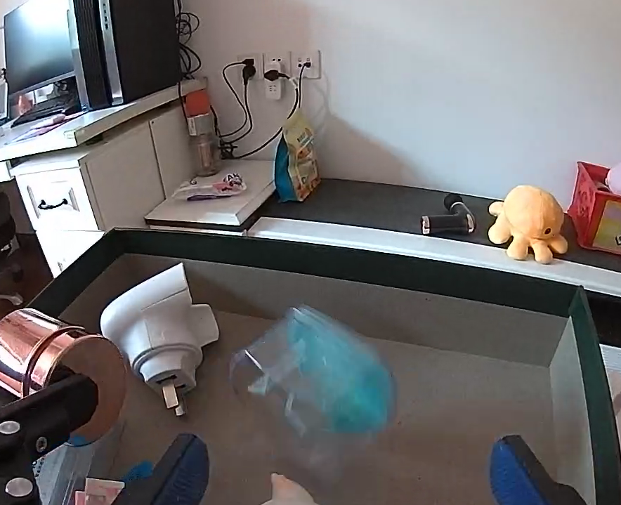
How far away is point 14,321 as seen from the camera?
0.481 feet

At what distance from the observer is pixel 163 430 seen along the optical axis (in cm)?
19.1

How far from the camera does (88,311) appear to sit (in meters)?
0.242

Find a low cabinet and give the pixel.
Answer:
(426, 249)

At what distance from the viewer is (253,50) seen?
1179mm

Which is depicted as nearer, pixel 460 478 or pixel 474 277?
pixel 460 478

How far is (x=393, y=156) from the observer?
1208 millimetres

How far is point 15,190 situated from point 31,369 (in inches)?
86.91

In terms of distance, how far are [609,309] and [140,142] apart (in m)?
1.222

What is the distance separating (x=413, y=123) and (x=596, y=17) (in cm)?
60.6

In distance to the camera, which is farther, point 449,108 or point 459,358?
point 449,108

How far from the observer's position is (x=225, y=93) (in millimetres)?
1253

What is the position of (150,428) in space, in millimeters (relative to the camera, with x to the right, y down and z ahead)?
(-81, 84, 192)

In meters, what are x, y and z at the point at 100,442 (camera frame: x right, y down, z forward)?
(-0.098, 0.081, 0.167)

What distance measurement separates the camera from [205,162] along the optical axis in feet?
4.161

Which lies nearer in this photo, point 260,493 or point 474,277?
point 260,493

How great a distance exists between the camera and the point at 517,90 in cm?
99.5

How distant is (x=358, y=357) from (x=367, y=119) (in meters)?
1.126
